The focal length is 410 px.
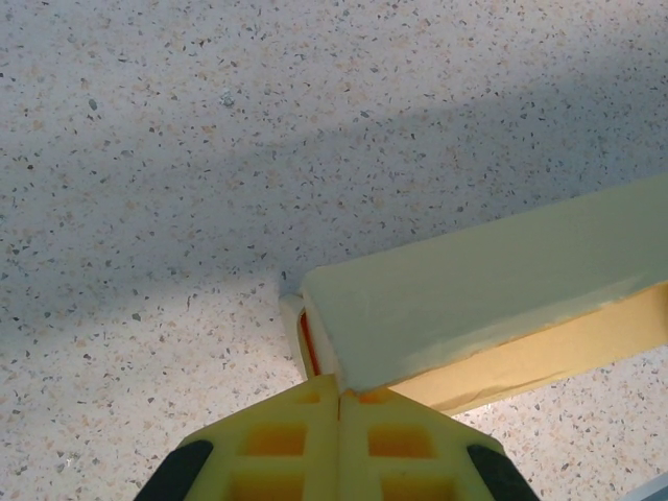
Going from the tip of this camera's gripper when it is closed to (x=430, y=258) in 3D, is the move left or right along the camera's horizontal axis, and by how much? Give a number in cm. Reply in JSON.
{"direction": "right", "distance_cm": 2.7}

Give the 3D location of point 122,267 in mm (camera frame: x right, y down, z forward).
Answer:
(-101, 9, 194)

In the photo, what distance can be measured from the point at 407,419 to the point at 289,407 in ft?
0.070

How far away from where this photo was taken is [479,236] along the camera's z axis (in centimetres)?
12.3

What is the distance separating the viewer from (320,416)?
0.071 meters

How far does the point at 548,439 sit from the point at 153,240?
239 mm

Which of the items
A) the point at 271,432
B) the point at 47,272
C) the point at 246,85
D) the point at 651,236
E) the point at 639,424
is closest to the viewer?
the point at 271,432

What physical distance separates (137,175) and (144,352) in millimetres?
85

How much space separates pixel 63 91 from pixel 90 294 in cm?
9.9

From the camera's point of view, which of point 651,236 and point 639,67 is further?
point 639,67

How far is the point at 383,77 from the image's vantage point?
22.4 centimetres

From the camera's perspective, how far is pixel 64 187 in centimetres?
19.1

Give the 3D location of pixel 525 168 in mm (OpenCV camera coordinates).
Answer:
(112, -48, 237)

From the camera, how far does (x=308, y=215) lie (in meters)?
0.212

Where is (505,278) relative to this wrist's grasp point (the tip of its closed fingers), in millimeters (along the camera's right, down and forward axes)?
(45, -27, 15)

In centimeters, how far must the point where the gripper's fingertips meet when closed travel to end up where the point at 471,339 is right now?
3.4

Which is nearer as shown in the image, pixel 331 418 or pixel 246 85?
pixel 331 418

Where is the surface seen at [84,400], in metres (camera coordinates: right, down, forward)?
(-0.116, 0.070, 0.187)

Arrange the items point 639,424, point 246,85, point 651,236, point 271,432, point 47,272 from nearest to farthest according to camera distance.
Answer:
point 271,432 → point 651,236 → point 47,272 → point 246,85 → point 639,424

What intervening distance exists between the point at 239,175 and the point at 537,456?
8.82 inches

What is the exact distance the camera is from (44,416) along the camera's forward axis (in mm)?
183

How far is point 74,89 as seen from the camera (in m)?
0.195

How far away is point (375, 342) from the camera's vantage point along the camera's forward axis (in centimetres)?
9.3

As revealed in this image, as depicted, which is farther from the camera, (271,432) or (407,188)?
(407,188)

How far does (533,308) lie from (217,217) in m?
0.152

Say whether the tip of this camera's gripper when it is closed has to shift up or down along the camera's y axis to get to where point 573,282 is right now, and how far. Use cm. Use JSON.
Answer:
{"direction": "up", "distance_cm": 2.6}

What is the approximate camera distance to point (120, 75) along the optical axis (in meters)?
0.199
